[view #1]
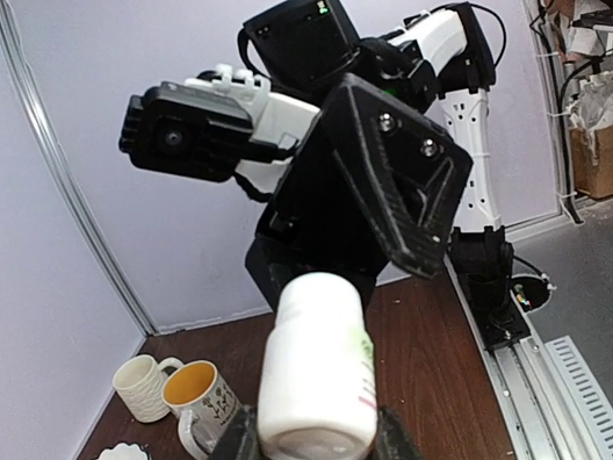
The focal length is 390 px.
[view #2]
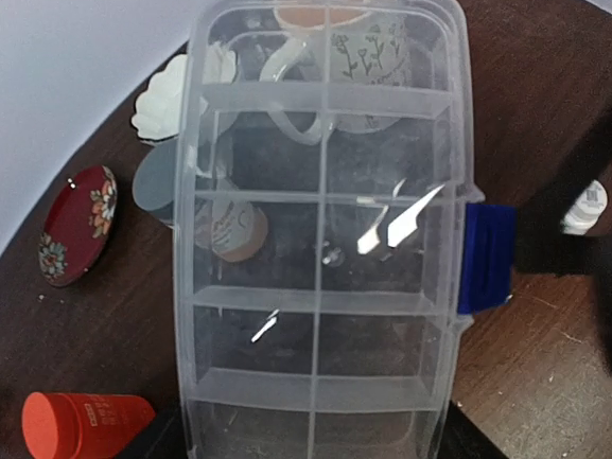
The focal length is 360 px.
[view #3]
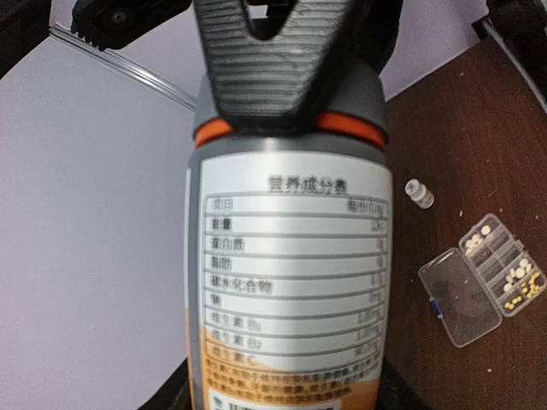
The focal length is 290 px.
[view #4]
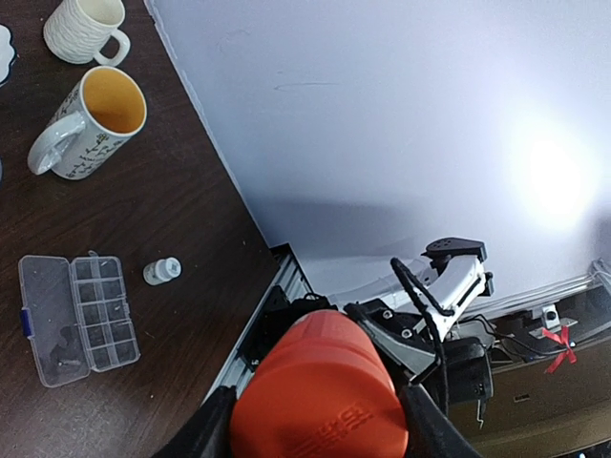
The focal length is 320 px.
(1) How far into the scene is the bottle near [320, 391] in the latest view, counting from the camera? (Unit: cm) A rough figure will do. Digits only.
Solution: 8
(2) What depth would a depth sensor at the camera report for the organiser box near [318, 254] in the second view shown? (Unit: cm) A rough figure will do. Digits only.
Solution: 8
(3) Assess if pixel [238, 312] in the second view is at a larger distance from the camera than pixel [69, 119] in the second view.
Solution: no
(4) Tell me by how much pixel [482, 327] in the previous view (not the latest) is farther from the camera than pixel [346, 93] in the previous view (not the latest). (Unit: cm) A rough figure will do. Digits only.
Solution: 22
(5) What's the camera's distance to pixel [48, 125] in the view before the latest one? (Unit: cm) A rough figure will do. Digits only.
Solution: 56
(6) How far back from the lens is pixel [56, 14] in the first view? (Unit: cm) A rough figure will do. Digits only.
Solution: 63
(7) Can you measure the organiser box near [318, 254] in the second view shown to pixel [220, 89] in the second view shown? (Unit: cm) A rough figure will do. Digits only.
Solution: 5
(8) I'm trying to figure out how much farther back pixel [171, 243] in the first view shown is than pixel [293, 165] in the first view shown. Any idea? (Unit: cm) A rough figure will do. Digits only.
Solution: 67
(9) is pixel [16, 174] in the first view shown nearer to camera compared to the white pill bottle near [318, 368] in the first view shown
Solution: no
